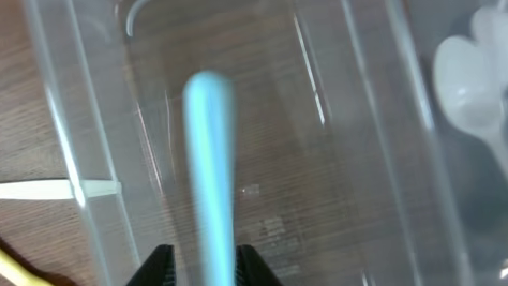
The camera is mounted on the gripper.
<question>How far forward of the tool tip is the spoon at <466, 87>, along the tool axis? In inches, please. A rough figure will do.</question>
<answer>5 inches</answer>
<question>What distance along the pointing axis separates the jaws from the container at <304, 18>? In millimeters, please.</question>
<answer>165 millimeters</answer>
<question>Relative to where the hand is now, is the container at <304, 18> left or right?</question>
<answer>right</answer>
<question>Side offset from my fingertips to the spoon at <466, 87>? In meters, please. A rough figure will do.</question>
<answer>0.15 meters to the right</answer>
